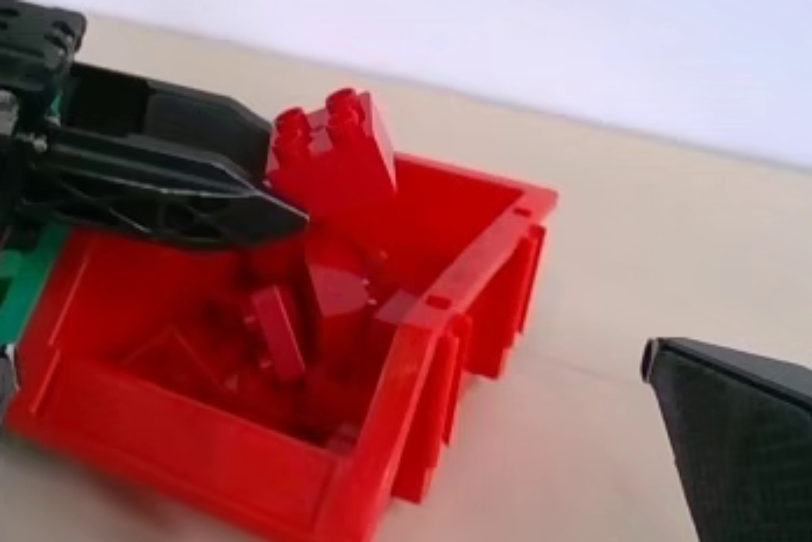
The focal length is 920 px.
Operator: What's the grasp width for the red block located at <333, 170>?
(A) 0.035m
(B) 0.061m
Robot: (A)
